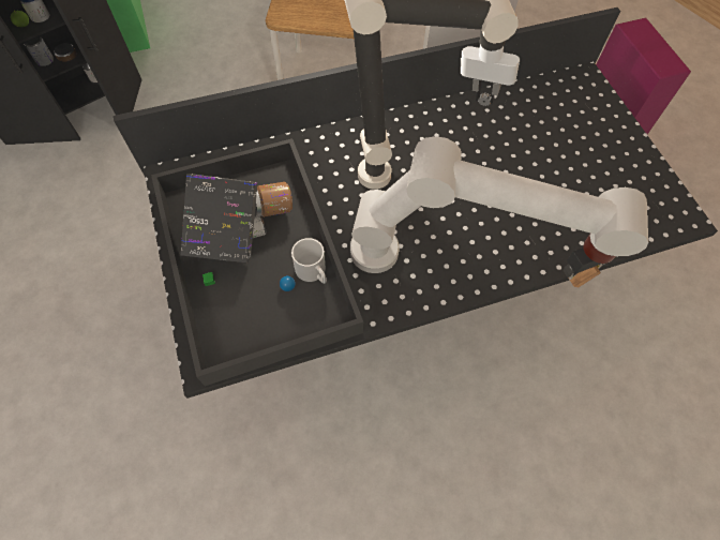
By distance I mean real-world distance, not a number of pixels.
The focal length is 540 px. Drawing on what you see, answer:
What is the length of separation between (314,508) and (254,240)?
905mm

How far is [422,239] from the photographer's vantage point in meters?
1.490

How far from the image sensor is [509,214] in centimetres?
153.1

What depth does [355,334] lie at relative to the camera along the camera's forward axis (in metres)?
1.351

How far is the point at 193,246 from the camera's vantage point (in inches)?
53.44

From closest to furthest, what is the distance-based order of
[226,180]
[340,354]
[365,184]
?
[226,180]
[365,184]
[340,354]

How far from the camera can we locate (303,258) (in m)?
1.451

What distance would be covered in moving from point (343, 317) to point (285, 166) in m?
0.511

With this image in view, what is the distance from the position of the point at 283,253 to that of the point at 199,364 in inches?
14.82

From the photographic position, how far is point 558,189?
1103mm

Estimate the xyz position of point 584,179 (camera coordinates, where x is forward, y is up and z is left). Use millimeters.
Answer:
(1591, 268, -665)

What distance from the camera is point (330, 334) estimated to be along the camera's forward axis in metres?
1.293

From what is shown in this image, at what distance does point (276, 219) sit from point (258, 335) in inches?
13.62

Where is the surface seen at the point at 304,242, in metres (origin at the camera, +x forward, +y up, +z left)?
(1.396, 0.070, 0.142)

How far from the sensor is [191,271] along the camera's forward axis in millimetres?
1435

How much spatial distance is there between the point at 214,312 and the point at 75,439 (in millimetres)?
888

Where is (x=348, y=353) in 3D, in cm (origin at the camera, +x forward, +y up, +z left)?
(200.0, -30.6, 4.2)

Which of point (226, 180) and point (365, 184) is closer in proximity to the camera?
point (226, 180)

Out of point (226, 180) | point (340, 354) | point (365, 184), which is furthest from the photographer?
point (340, 354)

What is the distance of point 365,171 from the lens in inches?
61.14

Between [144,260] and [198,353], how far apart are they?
3.418 feet
